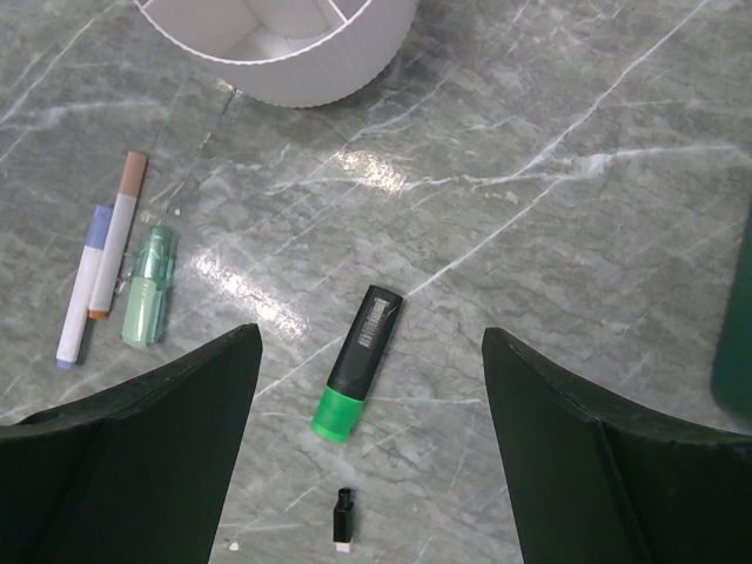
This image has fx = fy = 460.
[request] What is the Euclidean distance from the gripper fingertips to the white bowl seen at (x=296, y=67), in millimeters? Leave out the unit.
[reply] 149
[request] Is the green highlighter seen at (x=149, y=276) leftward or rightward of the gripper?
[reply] left
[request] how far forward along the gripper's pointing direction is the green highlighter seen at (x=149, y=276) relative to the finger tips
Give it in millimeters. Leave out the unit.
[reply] 123
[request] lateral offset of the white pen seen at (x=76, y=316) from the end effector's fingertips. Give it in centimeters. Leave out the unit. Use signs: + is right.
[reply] -22
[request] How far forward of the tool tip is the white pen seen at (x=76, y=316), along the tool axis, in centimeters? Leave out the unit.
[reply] 11
